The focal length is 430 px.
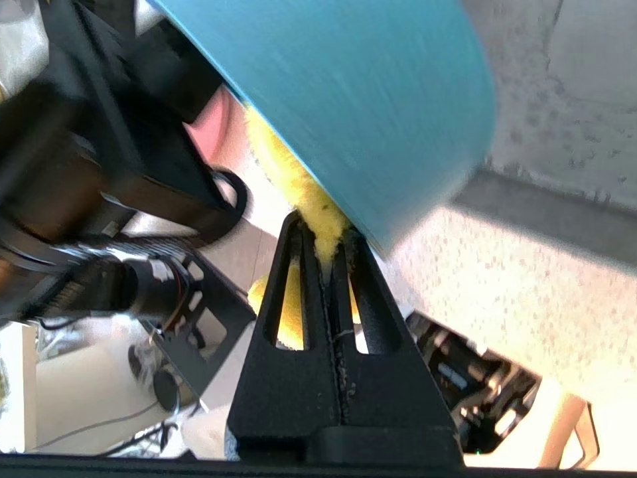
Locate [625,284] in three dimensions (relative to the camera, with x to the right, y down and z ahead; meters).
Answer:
(0.205, 0.031, 0.305)

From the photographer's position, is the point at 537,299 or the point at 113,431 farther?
the point at 113,431

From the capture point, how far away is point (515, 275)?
34.7 cm

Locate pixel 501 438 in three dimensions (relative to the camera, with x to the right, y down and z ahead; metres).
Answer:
(0.421, 0.462, 1.024)

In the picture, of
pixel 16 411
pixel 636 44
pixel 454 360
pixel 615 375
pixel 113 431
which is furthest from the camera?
pixel 113 431

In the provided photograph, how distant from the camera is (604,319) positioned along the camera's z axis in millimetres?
316

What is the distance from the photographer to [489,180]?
0.525m

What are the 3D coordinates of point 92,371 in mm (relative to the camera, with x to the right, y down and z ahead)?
(-1048, 613, 1880)

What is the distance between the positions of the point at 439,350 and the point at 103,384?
1.503 meters

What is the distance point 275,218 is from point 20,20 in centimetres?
82.7

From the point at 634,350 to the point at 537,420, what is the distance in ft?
2.448

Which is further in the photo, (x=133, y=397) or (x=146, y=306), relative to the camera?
(x=133, y=397)

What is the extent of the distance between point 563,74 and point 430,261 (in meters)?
0.278

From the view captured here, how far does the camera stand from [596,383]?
324 mm

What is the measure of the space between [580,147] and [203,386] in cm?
53.9

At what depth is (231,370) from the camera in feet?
1.827

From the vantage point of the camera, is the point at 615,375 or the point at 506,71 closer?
the point at 615,375

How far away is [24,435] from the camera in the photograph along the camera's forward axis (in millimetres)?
1300

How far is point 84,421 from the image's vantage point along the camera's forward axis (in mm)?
1557

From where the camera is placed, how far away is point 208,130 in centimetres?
50.5

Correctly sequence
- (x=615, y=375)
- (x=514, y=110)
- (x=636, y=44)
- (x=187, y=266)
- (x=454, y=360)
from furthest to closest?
(x=454, y=360) → (x=187, y=266) → (x=514, y=110) → (x=636, y=44) → (x=615, y=375)

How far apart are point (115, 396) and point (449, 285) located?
1819mm

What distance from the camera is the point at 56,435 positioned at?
144.9 centimetres
